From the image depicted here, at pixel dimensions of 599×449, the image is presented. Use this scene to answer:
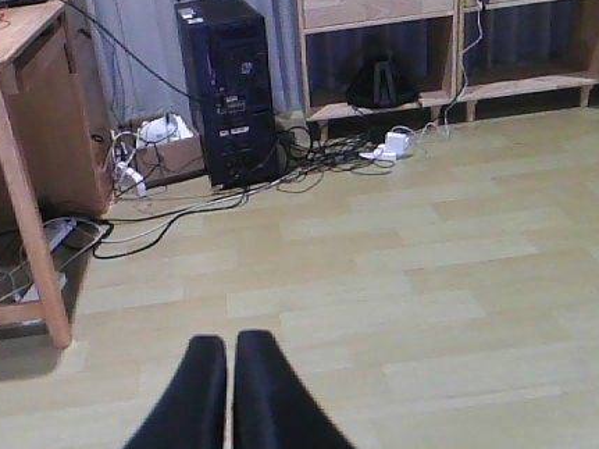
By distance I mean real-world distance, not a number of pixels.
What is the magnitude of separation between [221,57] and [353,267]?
0.843 metres

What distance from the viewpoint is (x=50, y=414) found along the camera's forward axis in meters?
1.469

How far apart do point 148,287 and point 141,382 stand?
41.6 cm

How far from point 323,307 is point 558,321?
537 mm

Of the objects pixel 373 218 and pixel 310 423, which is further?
pixel 373 218

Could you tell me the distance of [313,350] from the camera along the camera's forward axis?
63.47 inches

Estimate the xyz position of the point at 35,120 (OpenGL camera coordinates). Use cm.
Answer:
(-86.3, 34.1, -217.7)

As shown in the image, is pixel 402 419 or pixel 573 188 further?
pixel 573 188

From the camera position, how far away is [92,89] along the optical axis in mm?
2355

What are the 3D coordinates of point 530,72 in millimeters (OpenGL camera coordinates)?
(948, 630, -2967)

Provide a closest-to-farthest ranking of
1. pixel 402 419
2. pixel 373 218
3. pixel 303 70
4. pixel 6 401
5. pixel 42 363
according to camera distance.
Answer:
1. pixel 402 419
2. pixel 6 401
3. pixel 42 363
4. pixel 373 218
5. pixel 303 70

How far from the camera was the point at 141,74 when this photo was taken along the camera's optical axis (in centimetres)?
293.2

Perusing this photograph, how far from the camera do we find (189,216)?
90.20 inches

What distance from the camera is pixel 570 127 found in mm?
2719

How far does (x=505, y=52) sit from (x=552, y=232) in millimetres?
1346

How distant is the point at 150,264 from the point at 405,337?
800mm

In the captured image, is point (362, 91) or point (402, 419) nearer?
point (402, 419)

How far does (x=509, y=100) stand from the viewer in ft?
9.945

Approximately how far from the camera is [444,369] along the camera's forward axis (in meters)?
1.531

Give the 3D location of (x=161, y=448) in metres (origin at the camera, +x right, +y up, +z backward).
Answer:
(-0.016, -0.026, -0.080)

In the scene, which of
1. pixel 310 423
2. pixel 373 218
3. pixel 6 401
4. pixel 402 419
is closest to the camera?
pixel 310 423

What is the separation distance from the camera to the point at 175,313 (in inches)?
70.31

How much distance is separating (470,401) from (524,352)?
207 mm
